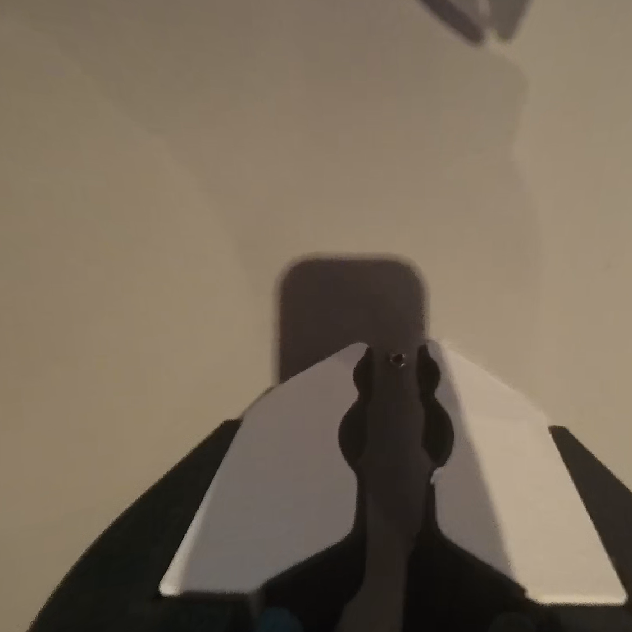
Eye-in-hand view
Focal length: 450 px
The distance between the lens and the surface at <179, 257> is 165 mm.
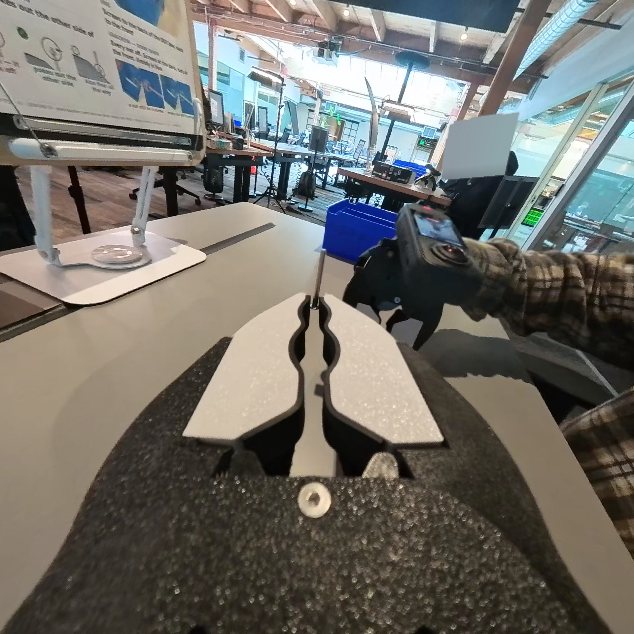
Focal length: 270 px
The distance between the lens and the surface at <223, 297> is 395 mm.
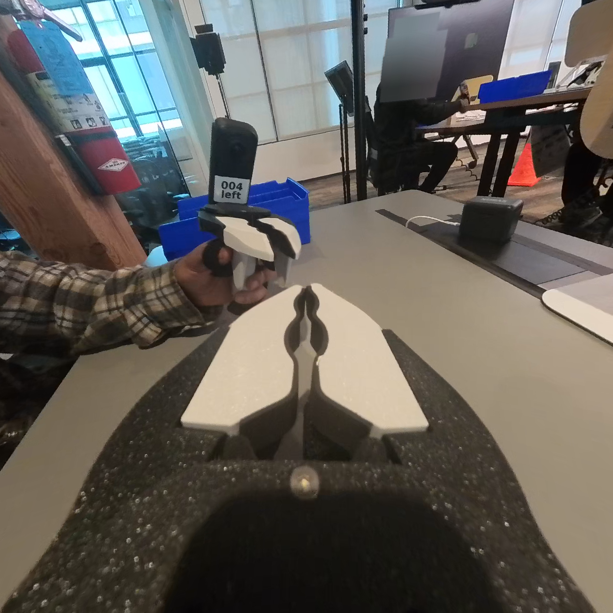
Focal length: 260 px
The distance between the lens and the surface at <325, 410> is 69 mm.
